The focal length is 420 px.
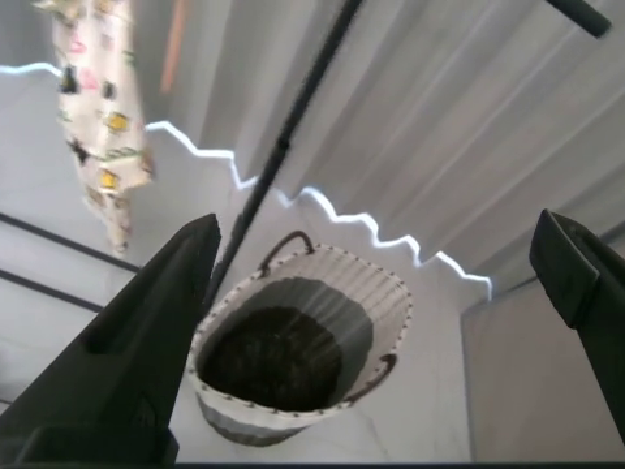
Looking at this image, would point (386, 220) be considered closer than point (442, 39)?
No

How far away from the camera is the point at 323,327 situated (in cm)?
119.0

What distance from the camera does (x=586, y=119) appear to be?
3.702ft

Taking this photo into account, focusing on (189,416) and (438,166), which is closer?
(189,416)

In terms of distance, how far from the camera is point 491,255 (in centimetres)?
165.6

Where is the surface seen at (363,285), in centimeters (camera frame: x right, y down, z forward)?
(13.3, 12.8, 105.6)

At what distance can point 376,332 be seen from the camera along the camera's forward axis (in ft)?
3.47

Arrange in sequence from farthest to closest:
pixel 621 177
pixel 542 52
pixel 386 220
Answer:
pixel 386 220 > pixel 621 177 > pixel 542 52

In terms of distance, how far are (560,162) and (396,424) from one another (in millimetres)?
964

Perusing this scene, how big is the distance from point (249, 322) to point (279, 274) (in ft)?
0.86

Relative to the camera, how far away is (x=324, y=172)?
1.49m

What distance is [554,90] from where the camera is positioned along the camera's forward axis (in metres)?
1.08

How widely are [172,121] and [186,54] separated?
27.5 cm

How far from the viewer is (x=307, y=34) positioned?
1094 millimetres

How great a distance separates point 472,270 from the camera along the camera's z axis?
1756 mm

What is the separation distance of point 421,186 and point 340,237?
349 millimetres

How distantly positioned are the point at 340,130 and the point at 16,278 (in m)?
0.96

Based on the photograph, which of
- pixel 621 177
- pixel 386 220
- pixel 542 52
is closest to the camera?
pixel 542 52

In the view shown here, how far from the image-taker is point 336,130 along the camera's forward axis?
1.33 m

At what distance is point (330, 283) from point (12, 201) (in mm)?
886

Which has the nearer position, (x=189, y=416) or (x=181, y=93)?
(x=189, y=416)

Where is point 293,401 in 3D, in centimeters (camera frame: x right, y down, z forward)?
(-4.8, 45.0, 113.8)

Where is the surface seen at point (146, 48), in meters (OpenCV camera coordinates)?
(-0.480, -0.541, 1.251)
